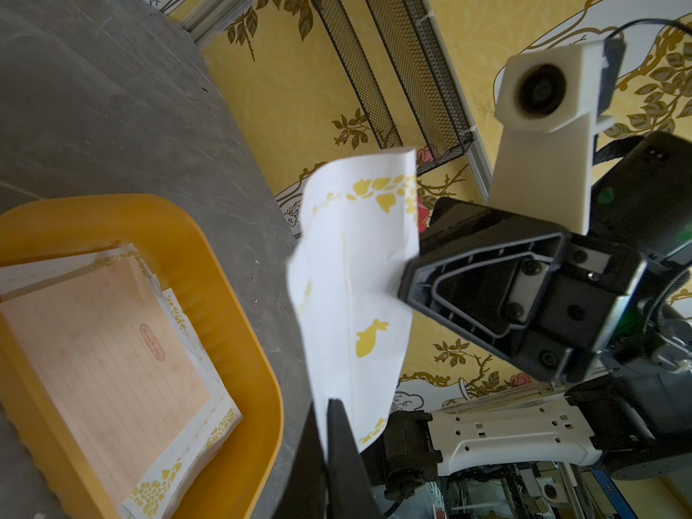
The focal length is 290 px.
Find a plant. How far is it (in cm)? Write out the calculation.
Location: (355, 126)
Edges: (345, 116), (357, 145)
Apparent span = √((357 − 345)² + (145 − 116)²) = 31 px
Actual span ≈ 6.4 cm
Depth = focal length × actual span / apparent span = 290 × 6.4 / 31 = 59.9 cm
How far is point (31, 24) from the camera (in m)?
0.280
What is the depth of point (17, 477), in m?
0.166
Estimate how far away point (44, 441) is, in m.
0.149
